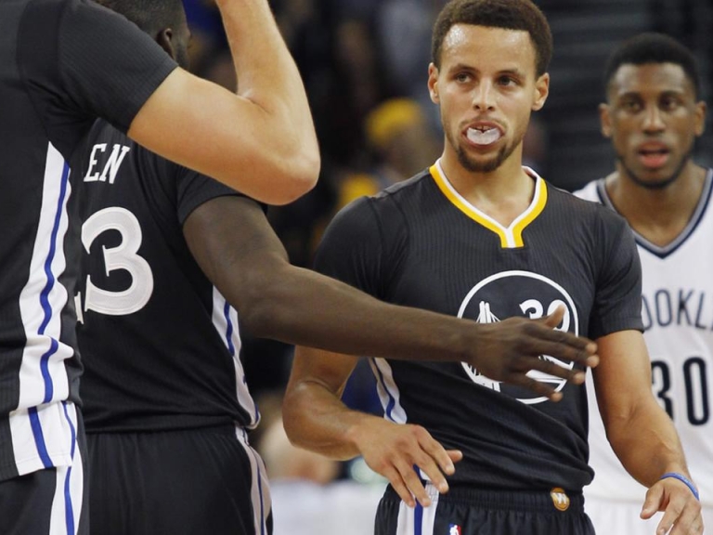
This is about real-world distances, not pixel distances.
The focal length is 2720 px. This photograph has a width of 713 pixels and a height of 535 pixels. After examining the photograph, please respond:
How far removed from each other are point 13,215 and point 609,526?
5098 millimetres

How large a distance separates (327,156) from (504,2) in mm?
15601

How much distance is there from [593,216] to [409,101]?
1530 centimetres

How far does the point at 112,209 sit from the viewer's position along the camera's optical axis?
829 cm

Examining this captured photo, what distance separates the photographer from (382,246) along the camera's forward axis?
841cm

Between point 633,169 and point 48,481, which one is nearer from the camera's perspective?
point 48,481

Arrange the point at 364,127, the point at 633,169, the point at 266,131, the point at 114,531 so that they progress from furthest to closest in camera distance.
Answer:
the point at 364,127 → the point at 633,169 → the point at 114,531 → the point at 266,131

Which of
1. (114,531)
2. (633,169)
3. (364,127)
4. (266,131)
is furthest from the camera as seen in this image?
(364,127)

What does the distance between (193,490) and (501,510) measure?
0.93m

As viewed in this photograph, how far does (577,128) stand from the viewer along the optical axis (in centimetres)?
2527

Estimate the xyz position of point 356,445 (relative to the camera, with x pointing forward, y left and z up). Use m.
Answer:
(7.70, 0.00, -0.50)

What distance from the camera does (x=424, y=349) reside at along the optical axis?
675 cm

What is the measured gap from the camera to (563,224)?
865 cm

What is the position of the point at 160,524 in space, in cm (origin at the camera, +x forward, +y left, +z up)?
(811, 59, -77)

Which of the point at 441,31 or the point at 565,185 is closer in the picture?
the point at 441,31

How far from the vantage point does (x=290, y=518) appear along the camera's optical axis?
16.0 meters

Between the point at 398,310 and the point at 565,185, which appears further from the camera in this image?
the point at 565,185

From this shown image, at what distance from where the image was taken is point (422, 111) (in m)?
23.8

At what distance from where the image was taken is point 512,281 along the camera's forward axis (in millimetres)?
8279

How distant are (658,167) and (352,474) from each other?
295 inches

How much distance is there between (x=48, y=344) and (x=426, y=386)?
6.91 feet

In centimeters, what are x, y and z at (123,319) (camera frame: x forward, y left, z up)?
(822, 71, -16)

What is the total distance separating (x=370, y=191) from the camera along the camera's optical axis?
21797mm
